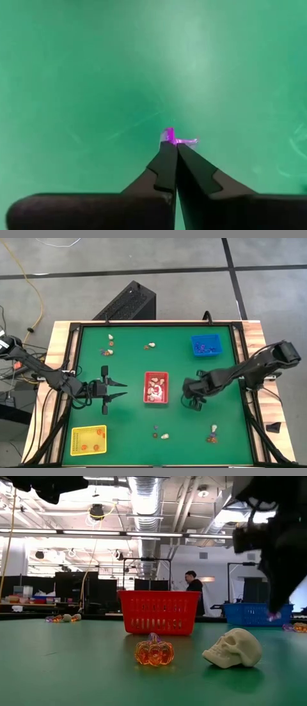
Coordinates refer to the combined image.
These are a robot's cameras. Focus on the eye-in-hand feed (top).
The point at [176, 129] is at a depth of 13 cm.
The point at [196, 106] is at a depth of 13 cm.
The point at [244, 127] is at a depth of 13 cm.
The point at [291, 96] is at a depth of 13 cm.
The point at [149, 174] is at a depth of 7 cm.
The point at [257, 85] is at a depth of 13 cm.
